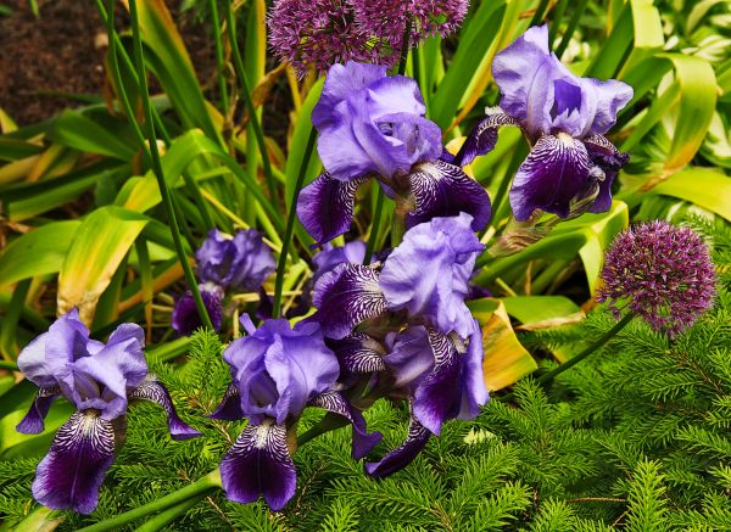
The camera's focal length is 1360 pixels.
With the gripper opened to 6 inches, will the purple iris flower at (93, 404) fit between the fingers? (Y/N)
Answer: Y
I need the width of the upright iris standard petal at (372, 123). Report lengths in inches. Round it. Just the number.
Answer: 3
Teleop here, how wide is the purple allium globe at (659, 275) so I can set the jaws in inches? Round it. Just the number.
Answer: 3
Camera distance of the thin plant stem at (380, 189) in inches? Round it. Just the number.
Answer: 35
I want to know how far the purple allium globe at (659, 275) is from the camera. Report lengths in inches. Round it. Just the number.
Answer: 36
